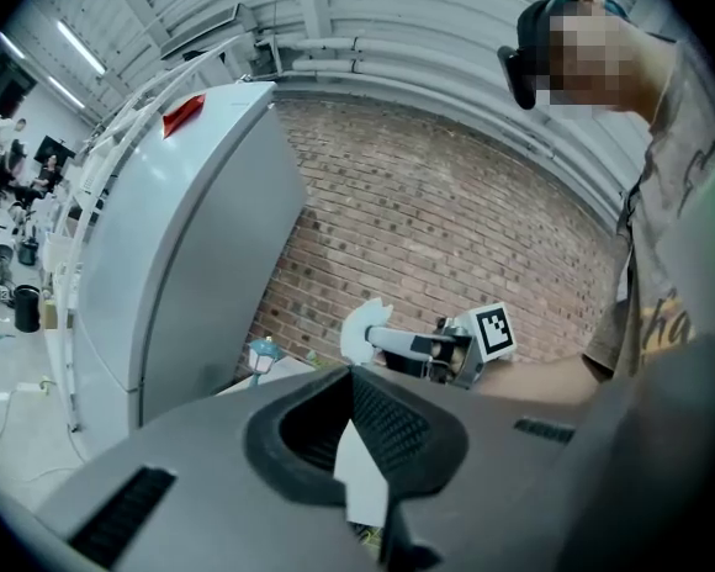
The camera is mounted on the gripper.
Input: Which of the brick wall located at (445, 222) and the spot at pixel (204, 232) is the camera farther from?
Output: brick wall located at (445, 222)
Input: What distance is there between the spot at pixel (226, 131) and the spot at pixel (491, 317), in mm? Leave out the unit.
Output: 601
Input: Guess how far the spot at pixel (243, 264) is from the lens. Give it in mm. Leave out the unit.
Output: 562
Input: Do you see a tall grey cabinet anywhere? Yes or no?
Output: Yes
